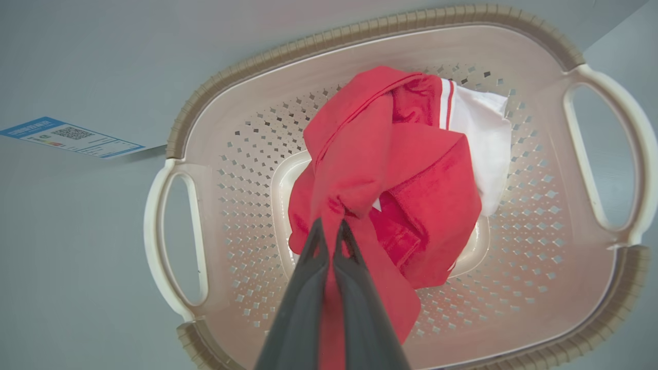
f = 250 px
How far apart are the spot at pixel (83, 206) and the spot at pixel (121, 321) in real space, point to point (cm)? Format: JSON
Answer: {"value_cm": 14.5}
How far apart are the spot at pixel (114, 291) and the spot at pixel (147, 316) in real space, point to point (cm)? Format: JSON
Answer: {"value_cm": 5.0}
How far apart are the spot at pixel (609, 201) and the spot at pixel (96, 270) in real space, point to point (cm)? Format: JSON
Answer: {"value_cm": 68.6}
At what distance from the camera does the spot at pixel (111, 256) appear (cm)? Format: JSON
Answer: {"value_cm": 28.7}
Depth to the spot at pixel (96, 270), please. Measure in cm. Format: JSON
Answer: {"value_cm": 28.5}
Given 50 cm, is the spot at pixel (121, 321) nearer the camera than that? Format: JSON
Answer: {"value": true}
